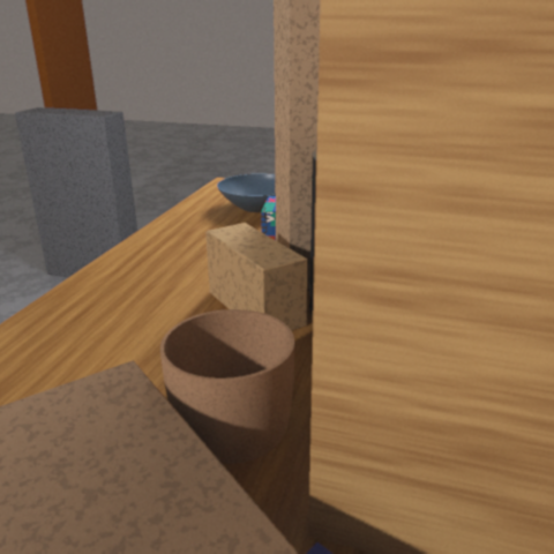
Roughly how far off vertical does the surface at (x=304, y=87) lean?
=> 0 deg
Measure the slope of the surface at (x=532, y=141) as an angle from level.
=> 90 deg
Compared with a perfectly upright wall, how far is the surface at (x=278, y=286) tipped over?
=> 0 deg
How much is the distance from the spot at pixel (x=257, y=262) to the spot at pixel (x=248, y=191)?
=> 0.28 m
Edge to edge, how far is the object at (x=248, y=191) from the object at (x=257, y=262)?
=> 0.14 m
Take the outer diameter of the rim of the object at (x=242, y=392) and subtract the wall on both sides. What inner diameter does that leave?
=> 0.06 m
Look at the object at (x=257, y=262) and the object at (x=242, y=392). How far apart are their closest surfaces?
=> 0.05 m
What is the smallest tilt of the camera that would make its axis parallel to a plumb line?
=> 65 deg
